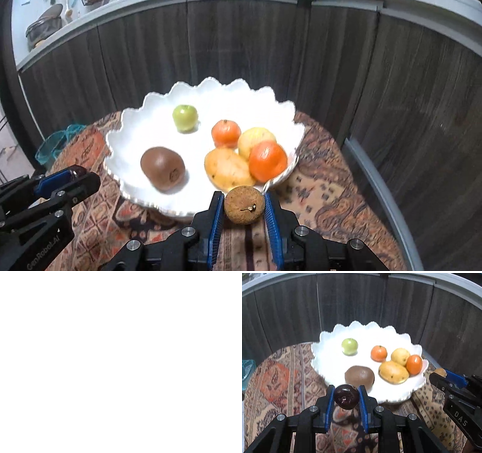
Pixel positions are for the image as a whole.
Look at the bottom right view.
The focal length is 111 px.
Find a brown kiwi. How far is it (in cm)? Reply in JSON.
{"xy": [359, 376], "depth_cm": 20.3}
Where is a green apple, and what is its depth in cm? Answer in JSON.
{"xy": [349, 346], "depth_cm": 29.6}
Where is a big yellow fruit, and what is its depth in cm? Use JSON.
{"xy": [393, 371], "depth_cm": 22.8}
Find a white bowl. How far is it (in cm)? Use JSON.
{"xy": [328, 338], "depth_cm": 30.7}
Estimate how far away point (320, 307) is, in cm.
60.2
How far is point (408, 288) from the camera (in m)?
0.412
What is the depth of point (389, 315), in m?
0.649
